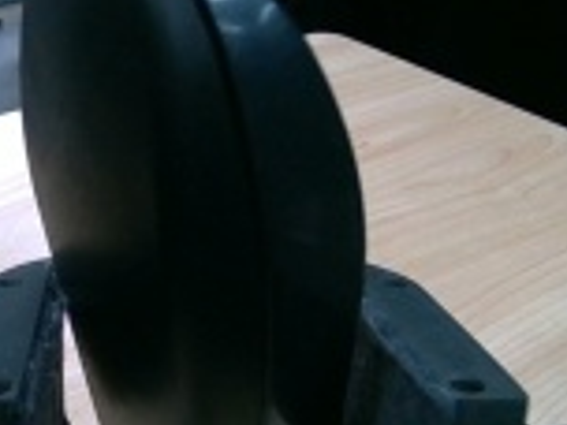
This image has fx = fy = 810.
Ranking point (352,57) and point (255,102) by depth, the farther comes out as point (352,57).
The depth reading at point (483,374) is 8.1 centimetres.
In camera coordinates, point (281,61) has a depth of 7.6 centimetres.
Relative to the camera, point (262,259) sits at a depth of 7.6 centimetres.
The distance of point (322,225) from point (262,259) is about 0.7 centimetres.
